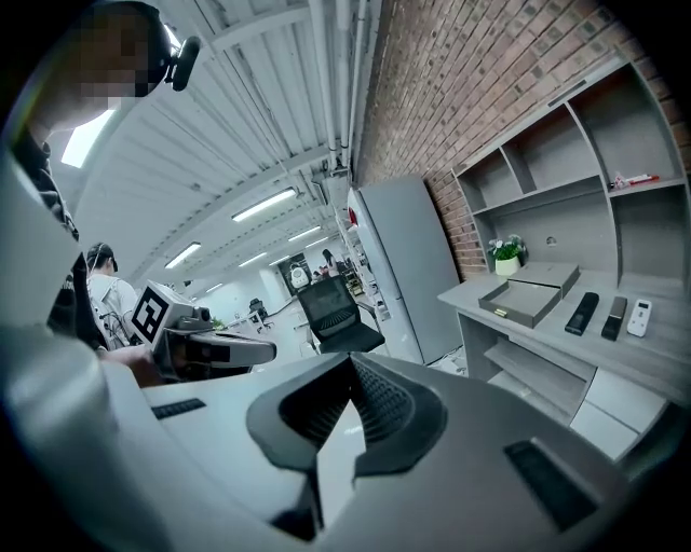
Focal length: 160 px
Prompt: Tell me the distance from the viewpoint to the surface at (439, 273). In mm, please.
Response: That's 1143mm.

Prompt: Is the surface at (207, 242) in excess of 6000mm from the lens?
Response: no

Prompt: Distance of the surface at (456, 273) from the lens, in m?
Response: Depth: 1.151m.

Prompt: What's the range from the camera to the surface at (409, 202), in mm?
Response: I'd say 1089mm.

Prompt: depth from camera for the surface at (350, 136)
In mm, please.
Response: Close to 1640mm.

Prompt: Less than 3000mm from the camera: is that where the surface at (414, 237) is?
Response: yes

